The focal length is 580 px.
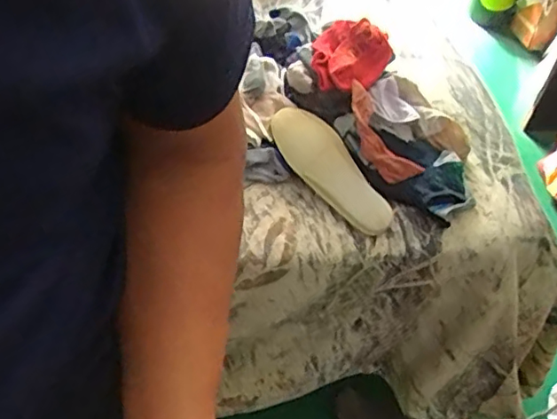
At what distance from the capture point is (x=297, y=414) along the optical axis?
4.378 ft

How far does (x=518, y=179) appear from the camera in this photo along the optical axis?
96.0 cm

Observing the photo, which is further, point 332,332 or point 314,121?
point 332,332

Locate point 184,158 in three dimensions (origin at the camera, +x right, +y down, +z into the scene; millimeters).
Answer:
(-60, -32, 368)

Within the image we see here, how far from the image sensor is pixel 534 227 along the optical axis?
0.930 m

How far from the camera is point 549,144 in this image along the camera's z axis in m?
2.008

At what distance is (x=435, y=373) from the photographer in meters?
1.095

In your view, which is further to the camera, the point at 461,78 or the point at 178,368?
the point at 461,78

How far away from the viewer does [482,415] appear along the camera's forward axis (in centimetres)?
113.7

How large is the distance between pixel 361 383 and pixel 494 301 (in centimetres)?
57.1

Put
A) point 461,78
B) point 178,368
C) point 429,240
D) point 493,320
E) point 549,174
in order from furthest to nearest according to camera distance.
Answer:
point 549,174 > point 461,78 > point 493,320 > point 429,240 > point 178,368

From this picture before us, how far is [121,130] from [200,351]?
5.82 inches

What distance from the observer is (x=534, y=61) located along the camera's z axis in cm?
224.3

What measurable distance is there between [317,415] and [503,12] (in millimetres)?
1970

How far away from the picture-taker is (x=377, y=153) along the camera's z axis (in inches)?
34.42

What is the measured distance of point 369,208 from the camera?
863 millimetres

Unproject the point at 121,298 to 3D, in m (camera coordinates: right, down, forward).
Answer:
(-0.103, 0.058, 0.381)

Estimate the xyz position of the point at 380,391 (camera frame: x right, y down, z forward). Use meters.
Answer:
(0.246, 0.436, 1.399)

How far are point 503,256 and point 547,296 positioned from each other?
19.0 centimetres

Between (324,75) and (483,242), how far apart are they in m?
0.349

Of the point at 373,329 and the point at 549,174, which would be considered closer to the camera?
the point at 373,329

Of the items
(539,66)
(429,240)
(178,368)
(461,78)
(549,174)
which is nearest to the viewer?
(178,368)

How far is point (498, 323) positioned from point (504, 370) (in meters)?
0.140
